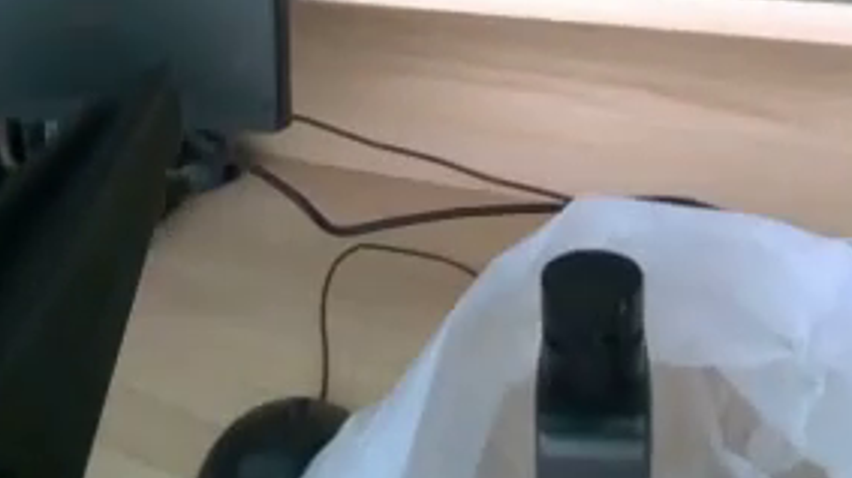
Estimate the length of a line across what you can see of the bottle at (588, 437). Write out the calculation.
Actual size: about 3.3 cm
Edge pixels: (537, 437), (648, 437)
Apparent size = 648 - 537 = 111 px
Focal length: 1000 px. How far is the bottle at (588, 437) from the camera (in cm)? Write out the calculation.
Depth = focal length * actual size / apparent size = 1000 * 3.3 / 111 = 29.7 cm
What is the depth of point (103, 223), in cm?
9.7
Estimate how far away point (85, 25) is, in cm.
52.1
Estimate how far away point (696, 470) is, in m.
0.405
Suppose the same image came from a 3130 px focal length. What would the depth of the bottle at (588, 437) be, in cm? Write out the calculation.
Depth = focal length * actual size / apparent size = 3130 * 3.3 / 111 = 93.1 cm
